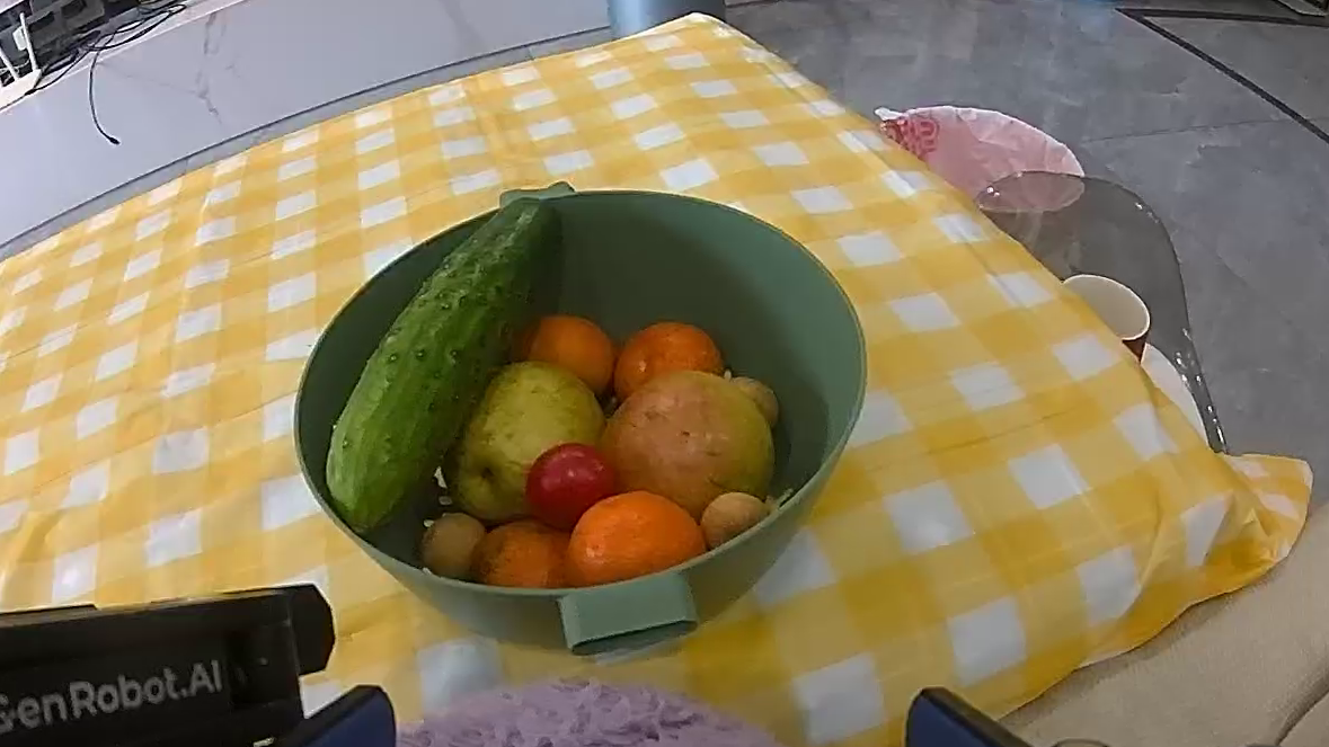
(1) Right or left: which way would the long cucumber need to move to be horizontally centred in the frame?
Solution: right
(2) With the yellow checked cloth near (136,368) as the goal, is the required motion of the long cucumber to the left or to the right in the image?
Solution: left
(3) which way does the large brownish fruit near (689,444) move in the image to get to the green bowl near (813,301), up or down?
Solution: up
